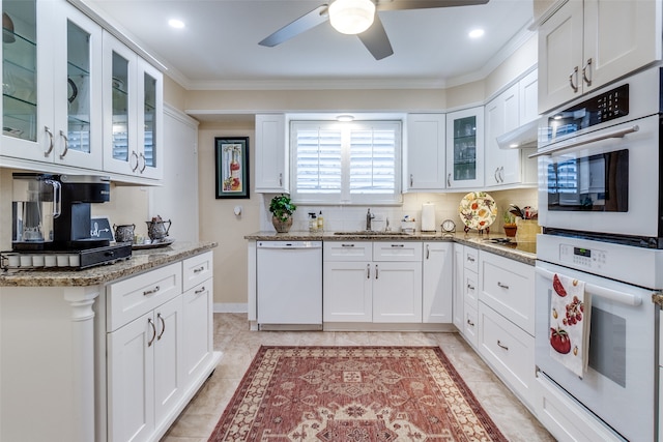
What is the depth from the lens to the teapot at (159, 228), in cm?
218.6
